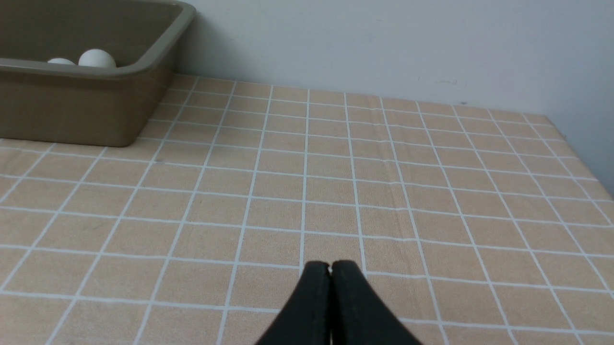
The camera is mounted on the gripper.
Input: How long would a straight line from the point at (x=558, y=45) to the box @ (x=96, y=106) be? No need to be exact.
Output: 0.52 meters or so.
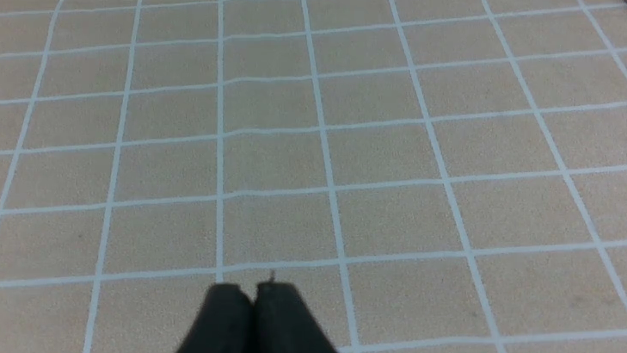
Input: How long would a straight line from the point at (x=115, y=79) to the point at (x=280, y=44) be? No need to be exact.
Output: 0.09 meters or so.
